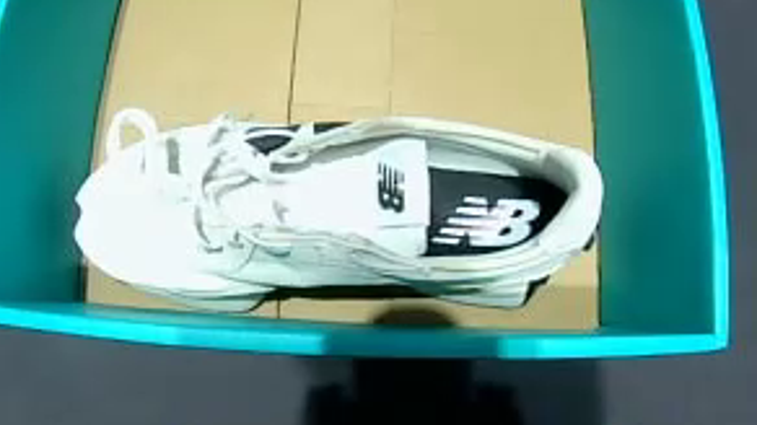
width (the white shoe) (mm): 79
